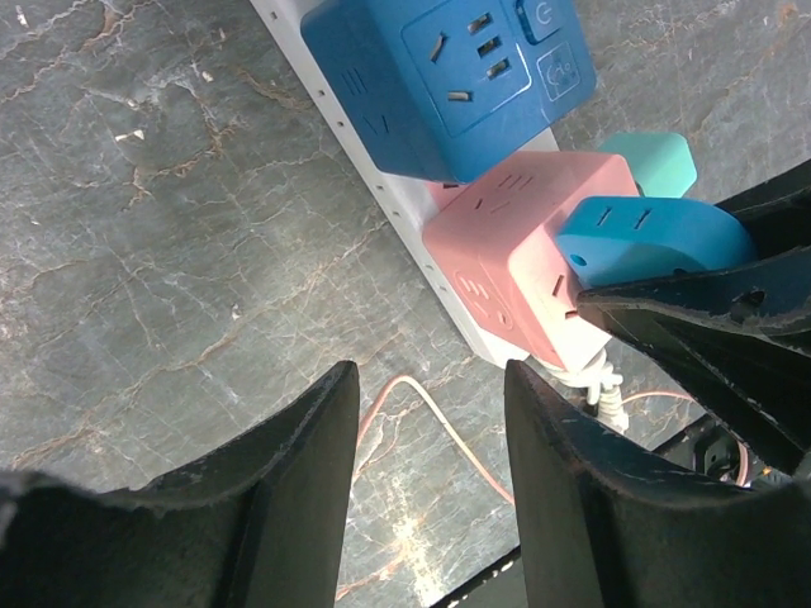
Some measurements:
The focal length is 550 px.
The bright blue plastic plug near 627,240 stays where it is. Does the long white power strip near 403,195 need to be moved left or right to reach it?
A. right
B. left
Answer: A. right
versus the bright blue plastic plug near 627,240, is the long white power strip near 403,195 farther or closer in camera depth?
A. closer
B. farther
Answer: B. farther
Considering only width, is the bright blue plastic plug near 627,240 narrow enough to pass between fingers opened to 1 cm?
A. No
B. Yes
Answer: A. No
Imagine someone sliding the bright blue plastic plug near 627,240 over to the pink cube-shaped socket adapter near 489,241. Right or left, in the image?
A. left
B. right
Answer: A. left
